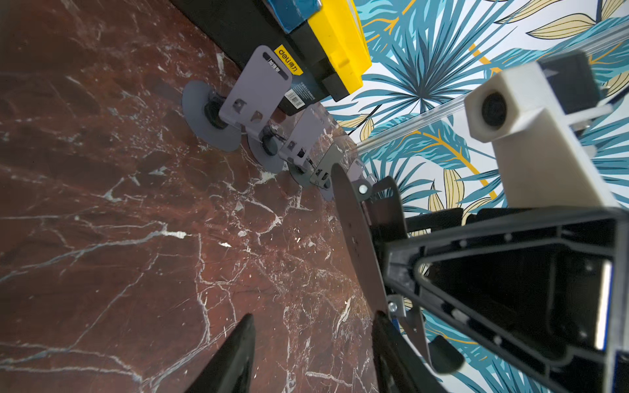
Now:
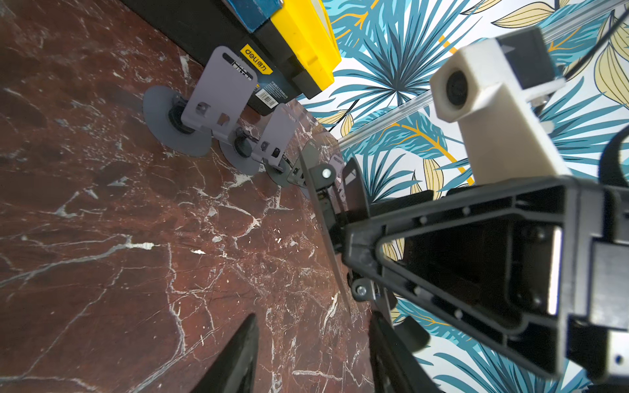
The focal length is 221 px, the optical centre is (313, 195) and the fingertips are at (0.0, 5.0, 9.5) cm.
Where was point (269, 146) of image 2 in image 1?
[296, 146]
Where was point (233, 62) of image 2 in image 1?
[272, 61]
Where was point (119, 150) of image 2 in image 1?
[160, 140]
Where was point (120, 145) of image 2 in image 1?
[161, 136]
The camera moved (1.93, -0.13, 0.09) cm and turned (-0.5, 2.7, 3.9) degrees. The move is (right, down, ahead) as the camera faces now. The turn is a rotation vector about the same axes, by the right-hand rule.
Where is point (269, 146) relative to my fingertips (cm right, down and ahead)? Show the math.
In image 1: (296, 146)
Lens distortion: small
Without the rotation = (296, 146) rotated by (0.5, -2.7, -3.9) degrees = (282, 145)
Shift in x = 282 − 269 = 13 px
Pixels from centre = 282 − 313 = -31 px
Depth = (focal length × move right − pixels from centre × move ahead) / shift = (221 × 1.93 − (-31) × 0.09) / 13 = (426.53 − (-2.79)) / 13 = 429.32 / 13 = 33.0 cm
Right of the camera ≈ -6.6 cm
Down from the camera ≈ -6.9 cm
From the fingertips = (right, down, depth) − fingertips = (-6.6, -6.9, 33.0) − (0.0, 5.0, 9.5) = (-6.6, -11.9, 23.5) cm
Between the fingers? no
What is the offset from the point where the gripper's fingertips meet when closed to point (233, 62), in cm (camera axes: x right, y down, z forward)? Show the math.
In image 1: (272, 61)
Lens distortion: small
Without the rotation = (272, 61) rotated by (0.5, -2.7, -3.9) degrees = (252, 60)
Shift in x = 252 − 233 = 19 px
Pixels from centre = 252 − 313 = -61 px
Depth = (focal length × move right − pixels from centre × move ahead) / shift = (221 × 1.93 − (-61) × 0.09) / 19 = (426.53 − (-5.49)) / 19 = 432.02 / 19 = 22.7 cm
Right of the camera ≈ -8.2 cm
Down from the camera ≈ -12.9 cm
From the fingertips = (right, down, depth) − fingertips = (-8.2, -12.9, 22.7) − (0.0, 5.0, 9.5) = (-8.2, -17.9, 13.2) cm
Between the fingers? no
